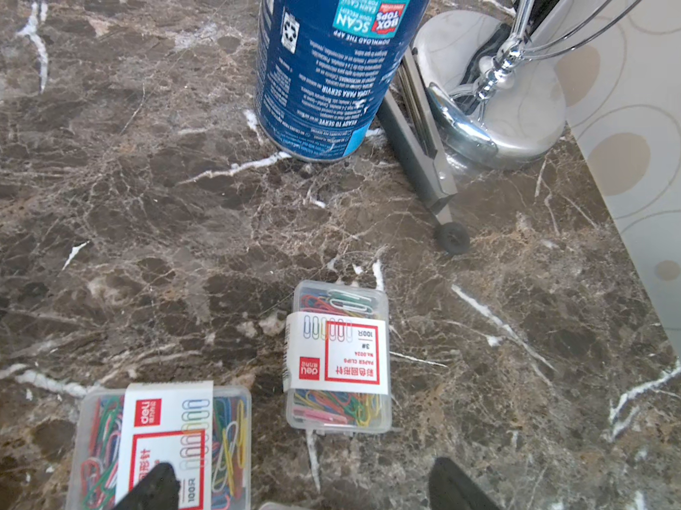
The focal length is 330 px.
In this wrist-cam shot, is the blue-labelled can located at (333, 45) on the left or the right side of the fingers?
For the blue-labelled can located at (333, 45), it's right.

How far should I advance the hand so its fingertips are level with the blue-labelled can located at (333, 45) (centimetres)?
12.7 centimetres along the approach axis.

